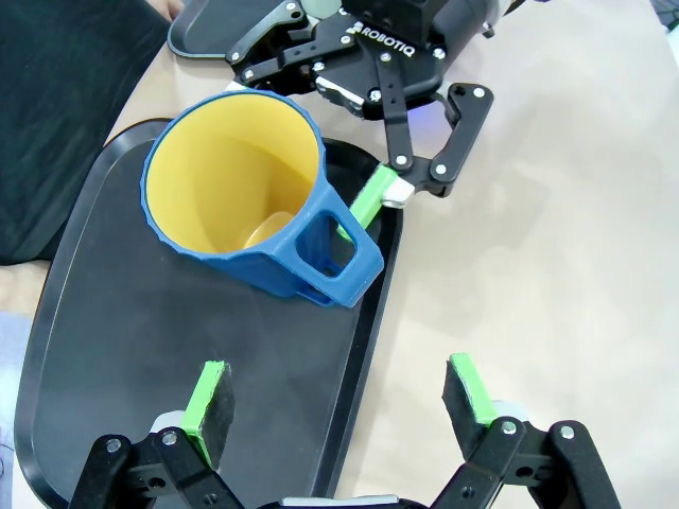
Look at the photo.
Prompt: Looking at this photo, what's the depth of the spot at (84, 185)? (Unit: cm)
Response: About 27.1 centimetres.

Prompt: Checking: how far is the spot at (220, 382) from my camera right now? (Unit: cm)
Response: About 12.2 centimetres.

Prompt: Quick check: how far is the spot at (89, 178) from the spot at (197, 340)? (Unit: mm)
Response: About 174 millimetres.

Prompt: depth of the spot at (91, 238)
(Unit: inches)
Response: About 10.6 inches.

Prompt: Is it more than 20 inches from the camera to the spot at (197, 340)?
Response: No.

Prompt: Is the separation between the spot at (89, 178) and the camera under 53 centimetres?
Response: Yes.

